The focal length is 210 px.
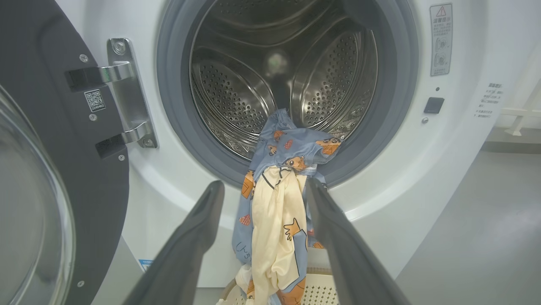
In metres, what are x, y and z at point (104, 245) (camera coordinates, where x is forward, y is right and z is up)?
(0.242, -0.201, -0.099)

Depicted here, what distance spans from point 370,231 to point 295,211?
16.3 cm

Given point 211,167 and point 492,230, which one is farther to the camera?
point 492,230

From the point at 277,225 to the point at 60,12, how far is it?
0.338m

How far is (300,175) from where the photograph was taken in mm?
339

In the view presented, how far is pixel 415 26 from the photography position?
0.227 meters

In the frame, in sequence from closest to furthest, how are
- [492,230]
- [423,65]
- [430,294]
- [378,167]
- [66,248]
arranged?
[66,248]
[423,65]
[378,167]
[430,294]
[492,230]

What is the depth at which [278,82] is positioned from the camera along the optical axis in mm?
592

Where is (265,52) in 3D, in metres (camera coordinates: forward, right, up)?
(0.544, -0.013, 0.295)

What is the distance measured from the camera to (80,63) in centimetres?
18.3

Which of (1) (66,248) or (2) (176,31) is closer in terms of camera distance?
(1) (66,248)

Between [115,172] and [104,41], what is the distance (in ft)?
0.489

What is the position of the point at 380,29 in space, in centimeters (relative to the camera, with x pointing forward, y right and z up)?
(24.1, 13.3, 16.2)

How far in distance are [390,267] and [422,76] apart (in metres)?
0.407

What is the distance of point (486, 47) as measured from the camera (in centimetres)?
22.1

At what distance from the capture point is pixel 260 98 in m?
0.619

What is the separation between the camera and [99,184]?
222 millimetres

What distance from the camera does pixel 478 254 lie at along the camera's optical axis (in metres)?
0.605

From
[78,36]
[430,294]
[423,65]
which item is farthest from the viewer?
[430,294]

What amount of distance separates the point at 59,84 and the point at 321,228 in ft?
0.803

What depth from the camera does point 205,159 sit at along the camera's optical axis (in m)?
0.315

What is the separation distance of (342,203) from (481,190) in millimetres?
965

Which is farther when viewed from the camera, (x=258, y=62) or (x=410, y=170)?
(x=258, y=62)
